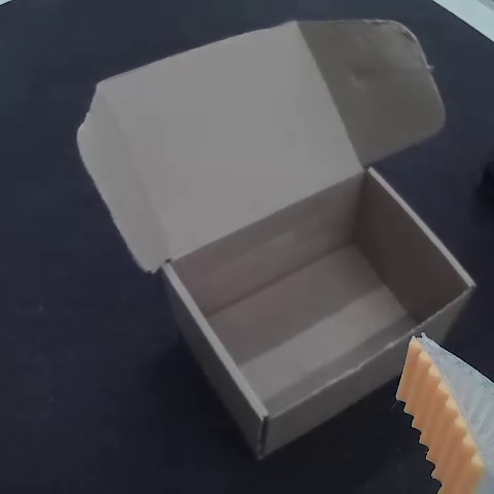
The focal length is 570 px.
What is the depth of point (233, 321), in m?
0.44
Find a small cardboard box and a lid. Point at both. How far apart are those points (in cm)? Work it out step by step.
Small cardboard box: pixel (227, 151), depth ≈ 37.6 cm
Lid: pixel (207, 139), depth ≈ 37.2 cm
Difference across the image ≈ 1.6 cm
Depth difference = 37.6 - 37.2 = 0.4 cm
Distance = √(difference across the image² + depth difference²) = √(1.6² + 0.4²) = 1.6 cm
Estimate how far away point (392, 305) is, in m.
0.43
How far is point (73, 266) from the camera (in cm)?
48.5
